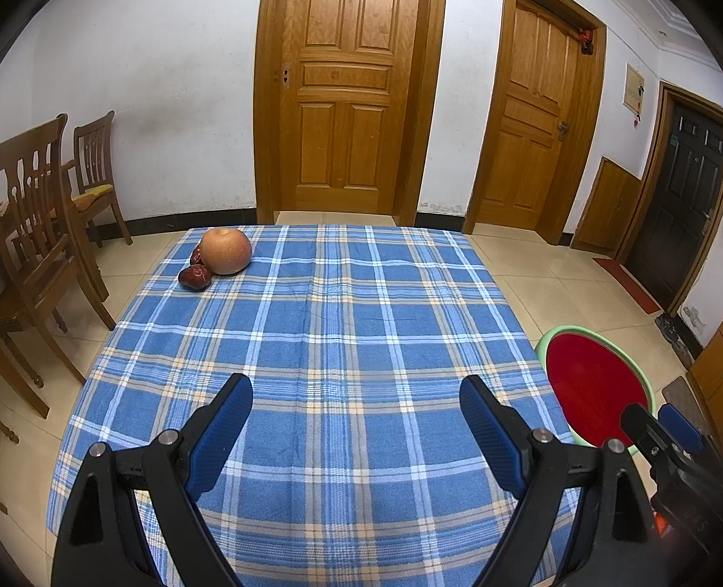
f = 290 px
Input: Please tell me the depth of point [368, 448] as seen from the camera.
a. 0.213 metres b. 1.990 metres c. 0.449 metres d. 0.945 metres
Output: a. 0.213 metres
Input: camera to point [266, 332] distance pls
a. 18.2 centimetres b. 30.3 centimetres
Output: b. 30.3 centimetres
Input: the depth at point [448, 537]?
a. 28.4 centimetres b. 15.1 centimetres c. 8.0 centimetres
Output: b. 15.1 centimetres
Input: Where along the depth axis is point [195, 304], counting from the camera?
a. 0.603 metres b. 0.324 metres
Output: b. 0.324 metres
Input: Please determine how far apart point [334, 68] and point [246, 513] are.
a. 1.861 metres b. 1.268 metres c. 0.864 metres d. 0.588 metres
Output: a. 1.861 metres
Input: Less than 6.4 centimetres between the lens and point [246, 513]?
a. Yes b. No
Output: b. No
